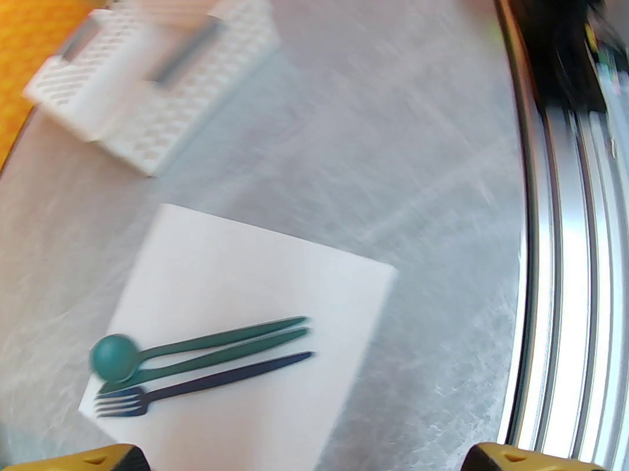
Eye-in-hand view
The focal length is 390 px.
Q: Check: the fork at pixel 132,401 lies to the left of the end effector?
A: yes
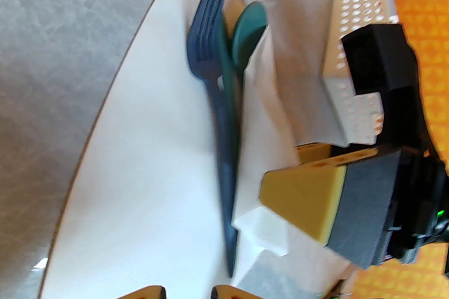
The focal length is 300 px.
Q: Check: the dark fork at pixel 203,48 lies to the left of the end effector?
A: no
